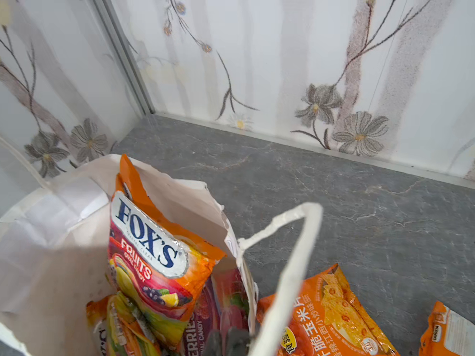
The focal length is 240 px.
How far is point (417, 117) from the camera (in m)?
0.447
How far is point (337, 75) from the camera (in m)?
0.460
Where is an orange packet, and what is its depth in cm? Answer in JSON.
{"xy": [331, 334], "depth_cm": 33.2}
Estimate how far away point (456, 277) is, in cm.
36.7
